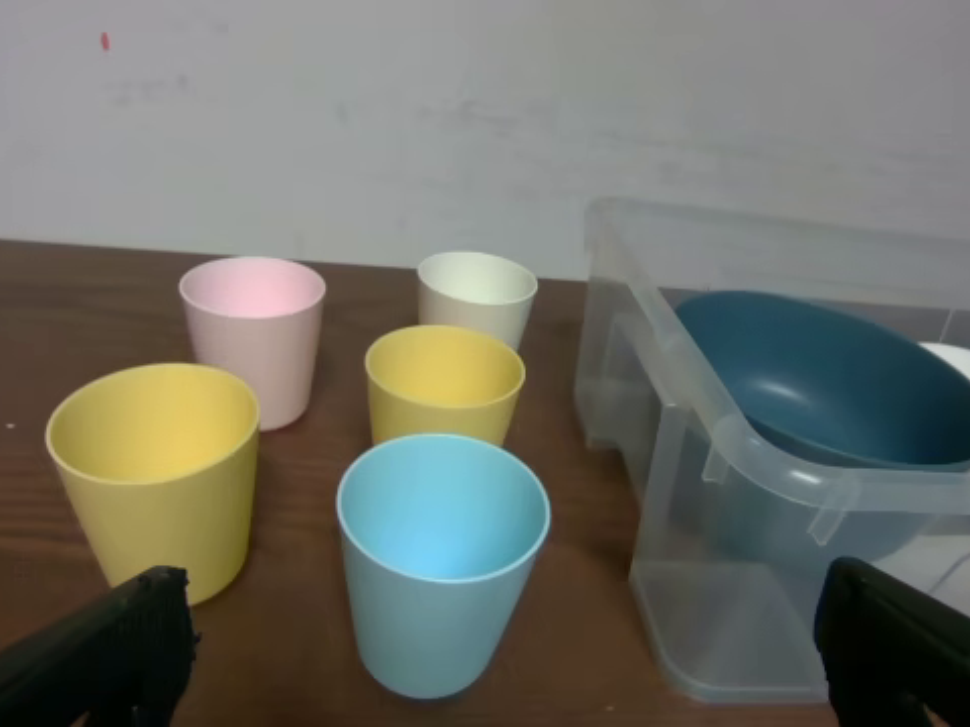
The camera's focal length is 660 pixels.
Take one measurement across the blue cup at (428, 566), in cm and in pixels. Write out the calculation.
Real size ≈ 6.1 cm
Opposite edges: (346, 566), (530, 566)
Size in the image = 530 - 346 = 184 px
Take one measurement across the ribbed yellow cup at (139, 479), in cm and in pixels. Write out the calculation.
Real size ≈ 7.1 cm
Opposite edges: (60, 475), (254, 487)
Size in the image = √((254 - 60)² + (487 - 475)²) = 194 px
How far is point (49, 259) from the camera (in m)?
0.531
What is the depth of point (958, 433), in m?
0.327
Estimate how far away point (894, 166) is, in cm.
61.1
